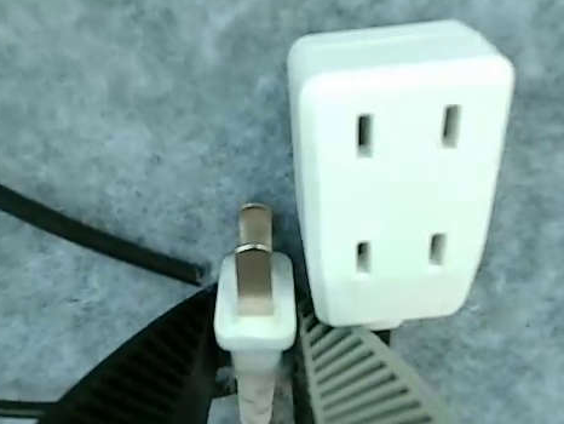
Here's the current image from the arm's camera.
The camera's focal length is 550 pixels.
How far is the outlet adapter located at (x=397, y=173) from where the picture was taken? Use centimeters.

Maybe 8.2 centimeters.

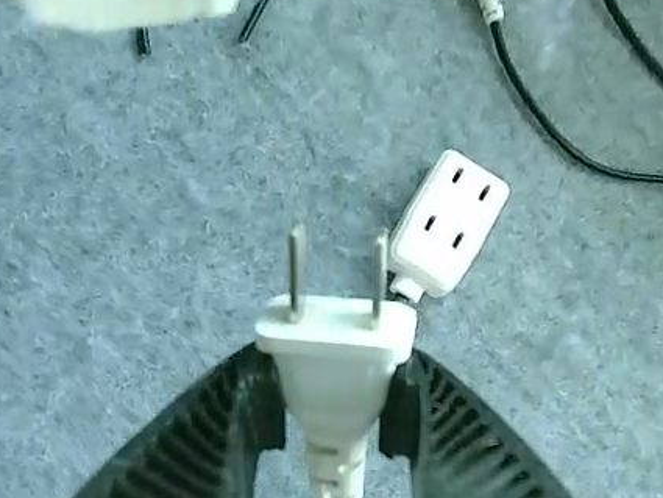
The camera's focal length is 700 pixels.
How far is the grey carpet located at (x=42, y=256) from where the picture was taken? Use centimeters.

Maybe 24.1 centimeters.

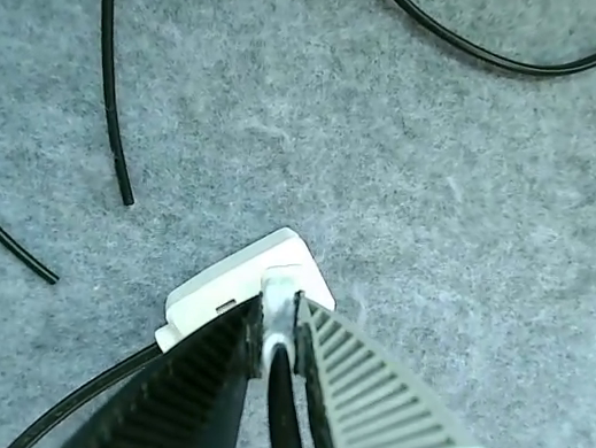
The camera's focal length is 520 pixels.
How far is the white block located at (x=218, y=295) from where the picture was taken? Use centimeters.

Maybe 15.1 centimeters.

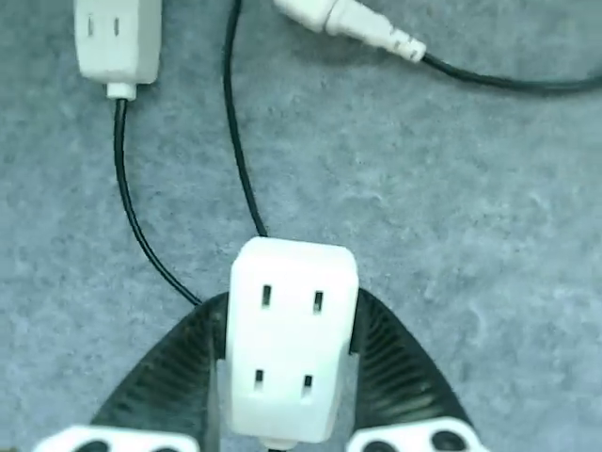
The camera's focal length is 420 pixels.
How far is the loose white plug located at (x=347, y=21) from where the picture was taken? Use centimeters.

Maybe 15.2 centimeters.

